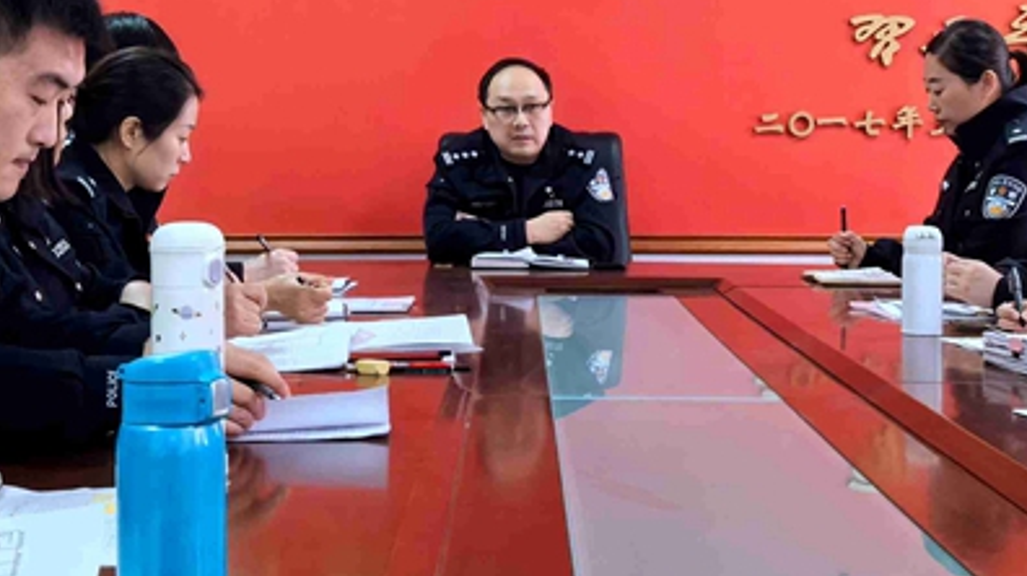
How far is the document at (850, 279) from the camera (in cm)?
368.0
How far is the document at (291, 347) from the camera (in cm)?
226.0
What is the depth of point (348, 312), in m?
2.77
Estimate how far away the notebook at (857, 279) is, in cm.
368.0
